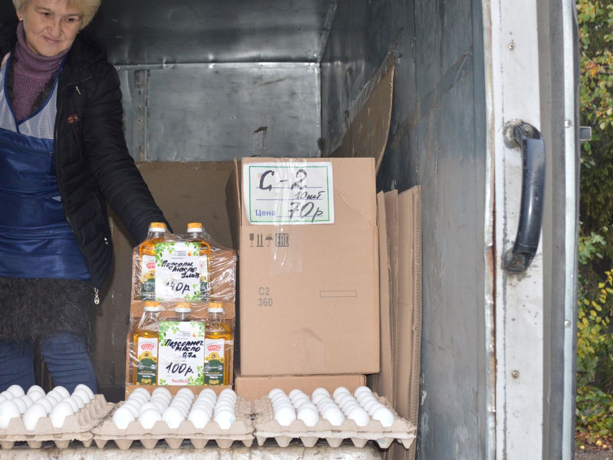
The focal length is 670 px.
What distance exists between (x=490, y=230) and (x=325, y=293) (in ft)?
2.53

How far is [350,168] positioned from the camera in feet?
6.97

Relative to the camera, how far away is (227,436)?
1581 mm

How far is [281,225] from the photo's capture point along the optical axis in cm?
208

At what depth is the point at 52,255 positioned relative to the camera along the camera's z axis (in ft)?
7.41

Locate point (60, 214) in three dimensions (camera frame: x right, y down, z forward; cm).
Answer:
(-85, -5, 231)

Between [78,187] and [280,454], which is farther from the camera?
[78,187]

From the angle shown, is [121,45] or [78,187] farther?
[121,45]

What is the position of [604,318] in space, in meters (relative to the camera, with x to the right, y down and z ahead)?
(2.38, 0.71, 5.42)

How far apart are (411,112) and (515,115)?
2.46 ft

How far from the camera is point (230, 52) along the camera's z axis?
457 cm

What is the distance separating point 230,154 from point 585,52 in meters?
2.79

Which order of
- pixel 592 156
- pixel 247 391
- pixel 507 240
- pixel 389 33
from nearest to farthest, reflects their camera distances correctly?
pixel 507 240 → pixel 247 391 → pixel 389 33 → pixel 592 156

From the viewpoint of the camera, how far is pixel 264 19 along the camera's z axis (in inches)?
157

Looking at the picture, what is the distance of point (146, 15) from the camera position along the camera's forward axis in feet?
12.7

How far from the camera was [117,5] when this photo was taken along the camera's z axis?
12.2ft

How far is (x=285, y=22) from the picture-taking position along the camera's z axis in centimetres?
406

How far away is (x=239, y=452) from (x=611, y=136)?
553cm

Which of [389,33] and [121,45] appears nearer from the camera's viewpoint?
[389,33]

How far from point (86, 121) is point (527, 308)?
63.4 inches

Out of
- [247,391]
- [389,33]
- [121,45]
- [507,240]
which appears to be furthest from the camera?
[121,45]

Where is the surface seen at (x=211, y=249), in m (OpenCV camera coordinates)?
(-0.31, 0.06, 2.20)

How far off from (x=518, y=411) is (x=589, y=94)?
152 inches
